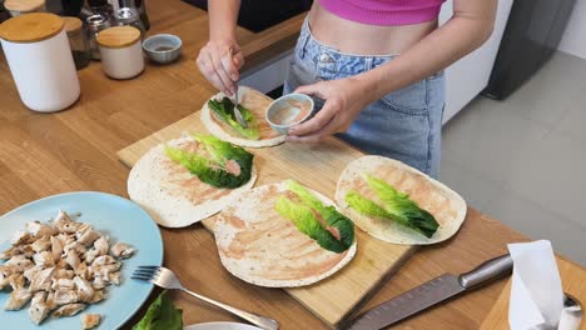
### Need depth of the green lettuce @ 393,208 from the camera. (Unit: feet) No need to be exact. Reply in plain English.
The green lettuce @ 393,208 sits about 4 feet away.

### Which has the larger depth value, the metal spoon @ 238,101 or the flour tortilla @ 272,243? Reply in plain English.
The more distant is the metal spoon.

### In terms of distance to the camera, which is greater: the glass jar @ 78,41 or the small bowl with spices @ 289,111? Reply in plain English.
The glass jar is further away.

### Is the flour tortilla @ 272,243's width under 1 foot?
yes

